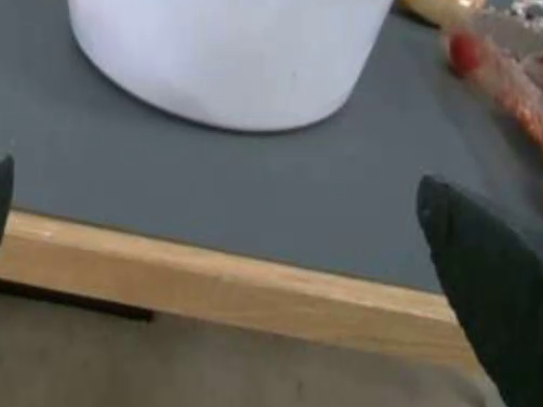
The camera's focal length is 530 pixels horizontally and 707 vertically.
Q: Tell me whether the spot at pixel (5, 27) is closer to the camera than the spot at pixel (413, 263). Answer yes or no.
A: no
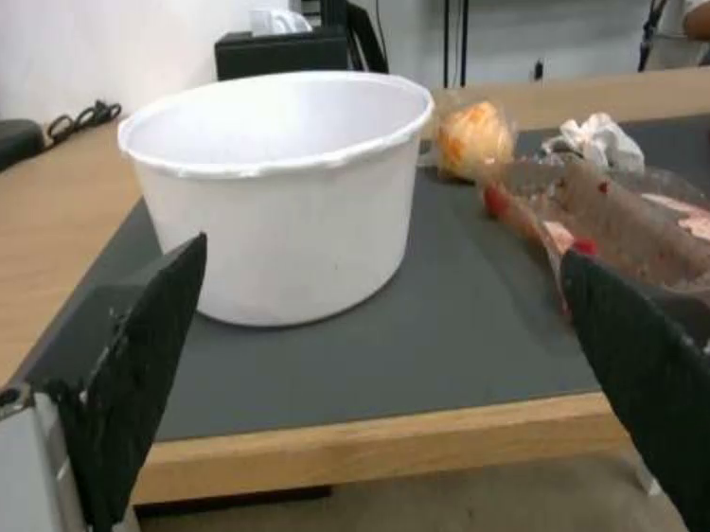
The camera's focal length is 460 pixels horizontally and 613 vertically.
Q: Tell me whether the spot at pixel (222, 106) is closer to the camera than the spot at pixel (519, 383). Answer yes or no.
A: no
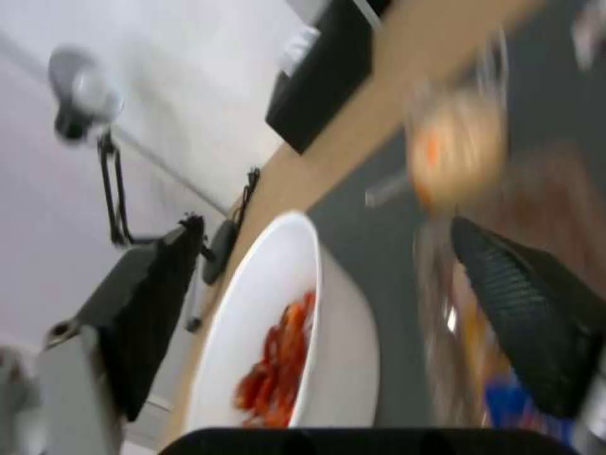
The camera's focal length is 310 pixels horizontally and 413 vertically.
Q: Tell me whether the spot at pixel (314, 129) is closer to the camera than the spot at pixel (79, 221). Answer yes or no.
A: yes
